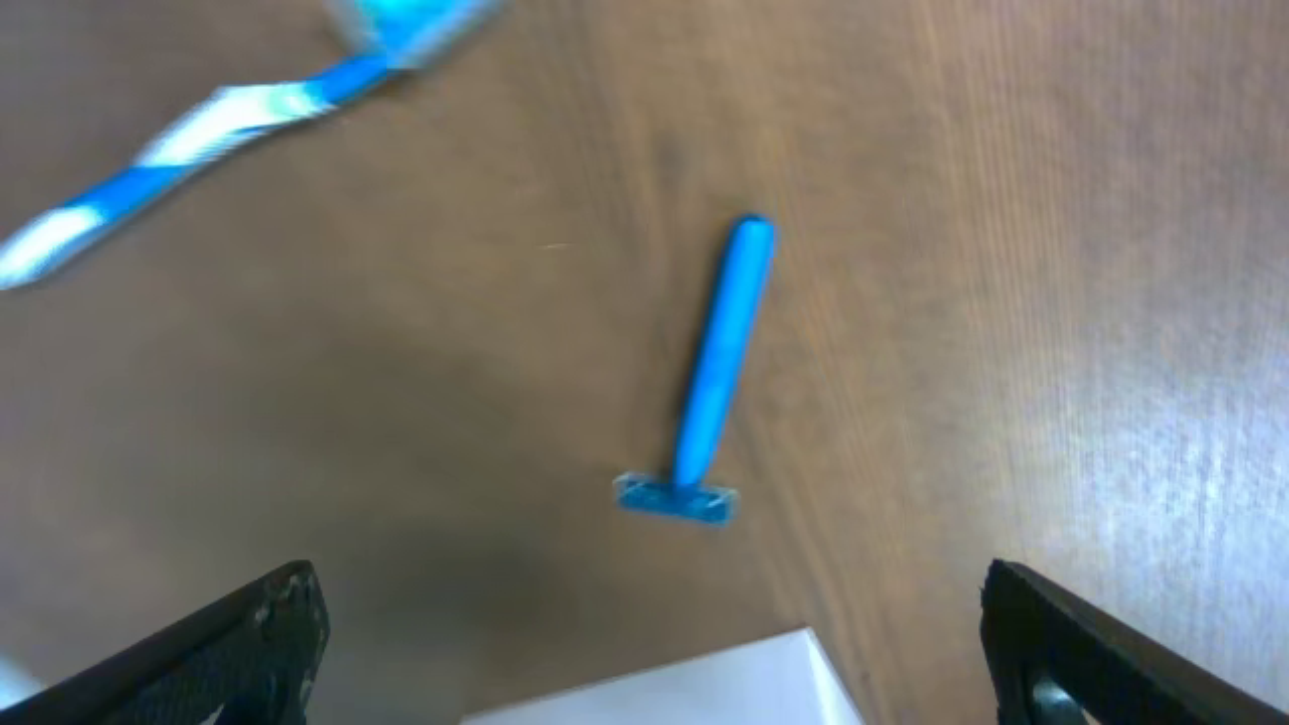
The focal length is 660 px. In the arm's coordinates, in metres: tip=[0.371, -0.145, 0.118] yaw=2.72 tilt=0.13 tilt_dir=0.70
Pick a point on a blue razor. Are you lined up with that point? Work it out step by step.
Blue razor: at (405, 31)
Spot straight below the gripper: (664, 259)
Error right in the image: about -0.068 m
Error up in the image: about 0.065 m
Image right, in the arm's axes = (cos(yaw), sin(yaw)) = (cos(2.72), sin(2.72)) = (-0.912, 0.409)
Image up, in the arm's axes = (-sin(yaw), cos(yaw)) = (-0.409, -0.912)
Move = error right * image right + error up * image up = -0.068 * (-0.912, 0.409) + 0.065 * (-0.409, -0.912) = (0.035, -0.087) m
New position = tip + move = (0.371, -0.145) + (0.035, -0.087) = (0.406, -0.232) m
Length of the move = sqrt(0.035^2 + (-0.087)^2) = 0.094 m
Lined up (within 0.02 m)? 0.094 >= 0.02, so no
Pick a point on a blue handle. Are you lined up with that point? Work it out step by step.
Blue handle: at (750, 254)
Spot straight below the gripper: (664, 259)
Error right in the image: about 0.025 m
Error up in the image: about 0.006 m
Image right, in the arm's axes = (cos(yaw), sin(yaw)) = (cos(2.72), sin(2.72)) = (-0.912, 0.409)
Image up, in the arm's axes = (-sin(yaw), cos(yaw)) = (-0.409, -0.912)
Move = error right * image right + error up * image up = 0.025 * (-0.912, 0.409) + 0.006 * (-0.409, -0.912) = (-0.025, 0.005) m
New position = tip + move = (0.371, -0.145) + (-0.025, 0.005) = (0.346, -0.140) m
Length of the move = sqrt((-0.025)^2 + 0.005^2) = 0.025 m
Lined up (within 0.02 m)? 0.025 >= 0.02, so no
